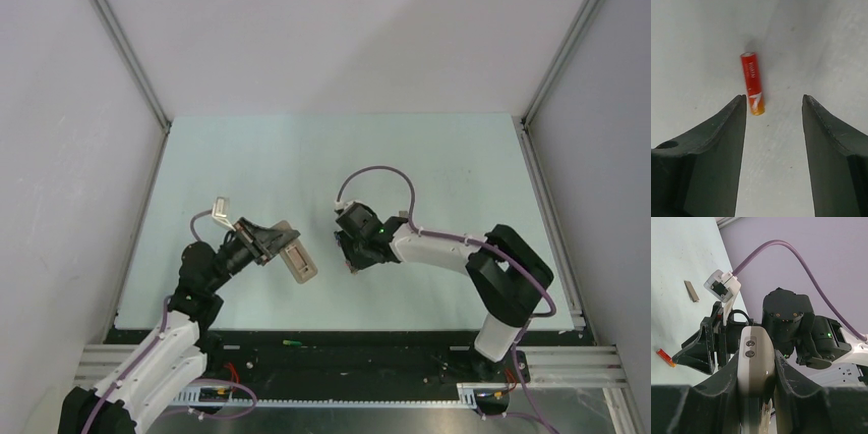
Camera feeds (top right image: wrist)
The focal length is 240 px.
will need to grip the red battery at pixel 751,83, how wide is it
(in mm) Roughly 10 mm.
